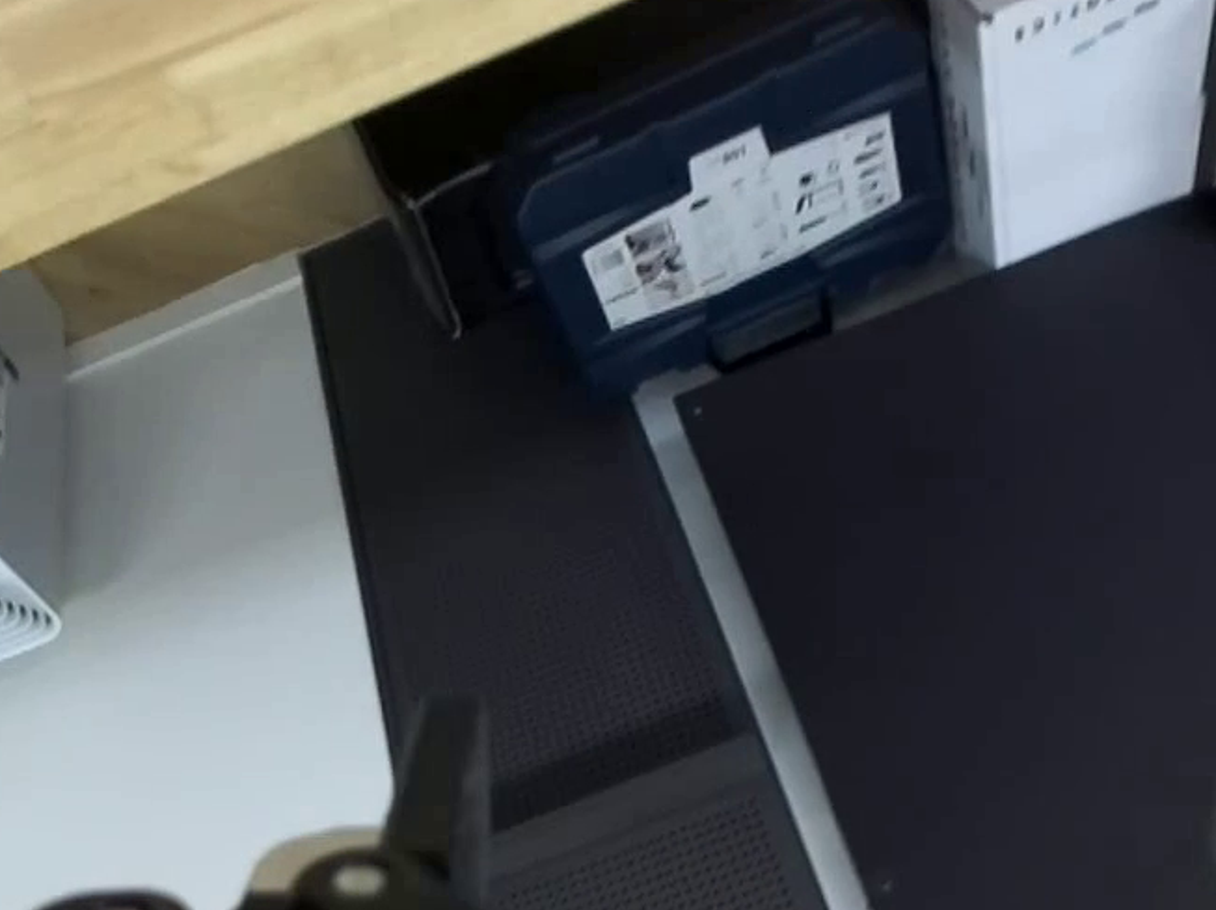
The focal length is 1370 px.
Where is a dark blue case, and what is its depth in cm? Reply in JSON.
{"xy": [825, 67], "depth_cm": 113.1}
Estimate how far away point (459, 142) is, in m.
1.221
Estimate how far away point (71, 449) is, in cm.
160.2
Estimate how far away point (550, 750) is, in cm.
117.8
